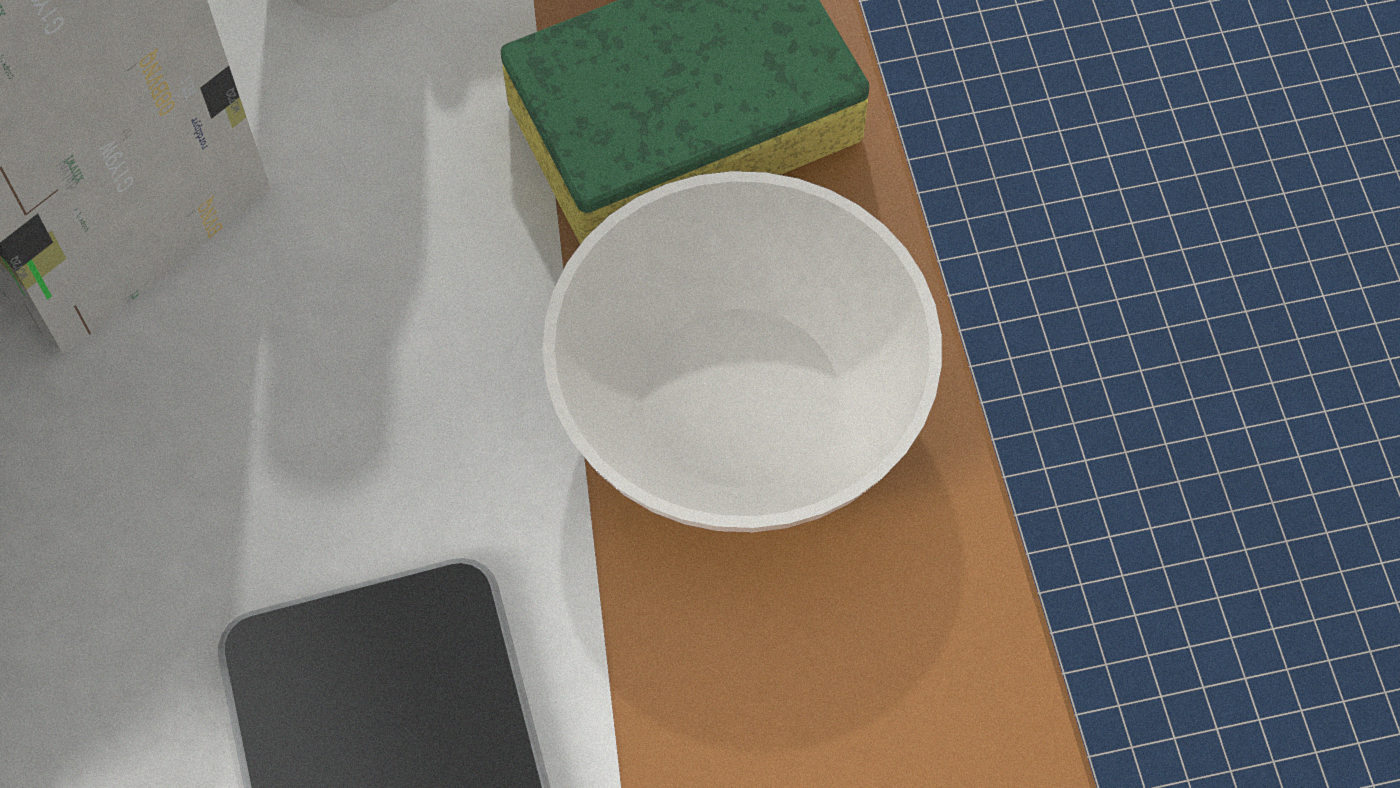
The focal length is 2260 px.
From the lens, the sponge at (680, 96) is about sixty centimetres away.
From the lens, the bowl at (742, 351) is about sixty centimetres away.
From the lens, the point at (726, 169) is about sixty centimetres away.
